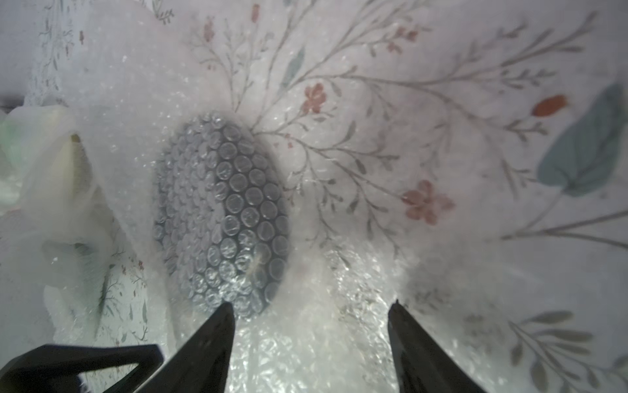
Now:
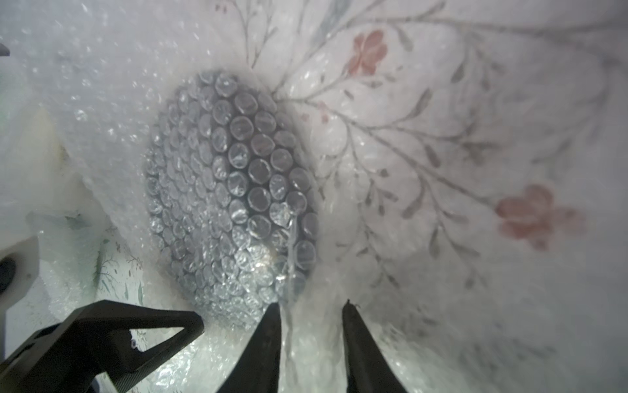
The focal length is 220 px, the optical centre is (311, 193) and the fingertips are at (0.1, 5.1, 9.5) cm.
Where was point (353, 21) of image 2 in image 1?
[302, 77]
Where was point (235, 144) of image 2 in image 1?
[222, 162]
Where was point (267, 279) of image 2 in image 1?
[252, 272]
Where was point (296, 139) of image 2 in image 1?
[268, 162]
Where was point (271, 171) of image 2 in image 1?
[248, 183]
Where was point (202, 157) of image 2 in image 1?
[199, 173]
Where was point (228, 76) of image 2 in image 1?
[220, 115]
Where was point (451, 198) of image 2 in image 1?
[376, 195]
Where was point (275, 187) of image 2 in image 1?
[252, 196]
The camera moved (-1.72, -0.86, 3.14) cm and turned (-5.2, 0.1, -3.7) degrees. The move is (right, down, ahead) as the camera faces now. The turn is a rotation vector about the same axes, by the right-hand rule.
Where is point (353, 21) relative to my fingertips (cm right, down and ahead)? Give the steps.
In image 1: (302, 77)
Lens distortion: small
With the camera's turn undone = (302, 77) rotated by (5.2, -0.1, 3.7) degrees = (310, 50)
Disparity in x = 310 - 353 = -43 px
Pixels from centre = 310 - 311 = -1 px
Depth = (focal length * move right - pixels from centre * move ahead) / disparity = (220 * (-1.72) - (-1) * 3.14) / (-43) = (-378.4 - (-3.14)) / (-43) = -375.26 / (-43) = 8.7 cm
Right of the camera: about 1.7 cm
Down from the camera: about -6.4 cm
Offset = (right, down, depth) - fingertips = (1.7, -6.4, 8.7) - (0.1, 5.1, 9.5) = (1.6, -11.5, -0.8) cm
Between the fingers? no
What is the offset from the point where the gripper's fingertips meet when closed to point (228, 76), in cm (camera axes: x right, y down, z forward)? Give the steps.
In image 1: (220, 115)
Lens distortion: small, but non-square pixels can throw off triangulation
Estimated depth: about 11.7 cm
Right of the camera: about -4.4 cm
Down from the camera: about -5.8 cm
Offset = (right, down, depth) - fingertips = (-4.4, -5.8, 11.7) - (0.1, 5.1, 9.5) = (-4.5, -10.9, 2.2) cm
Between the fingers? no
